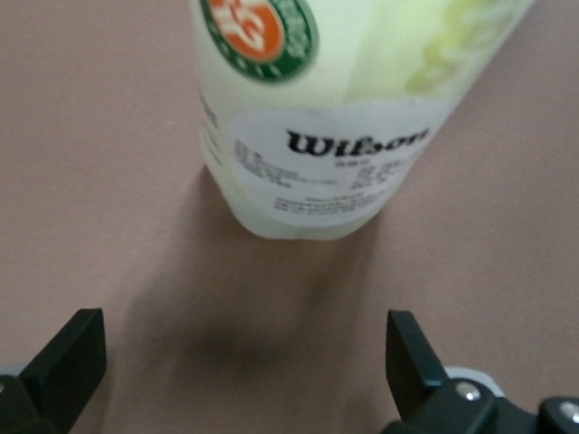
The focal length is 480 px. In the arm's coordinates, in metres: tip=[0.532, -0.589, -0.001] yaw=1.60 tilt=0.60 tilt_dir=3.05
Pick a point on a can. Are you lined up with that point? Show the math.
Can: at (309, 41)
Where the gripper would land, going straight down: (245, 338)
Error right in the picture ~ 0.009 m
Error up in the picture ~ 0.032 m
Picture right, in the arm's axes = (cos(yaw), sin(yaw)) = (cos(1.60), sin(1.60)) = (-0.029, 1.000)
Picture up, in the arm's axes = (-sin(yaw), cos(yaw)) = (-1.000, -0.029)
Move = error right * picture right + error up * picture up = 0.009 * (-0.029, 1.000) + 0.032 * (-1.000, -0.029) = (-0.032, 0.008) m
Goal = tip + move = (0.532, -0.589) + (-0.032, 0.008) = (0.500, -0.581) m
Distance to move = sqrt((-0.032)**2 + 0.008**2) = 0.033 m
Lined up (within 0.02 m)? 0.033 >= 0.02, so no
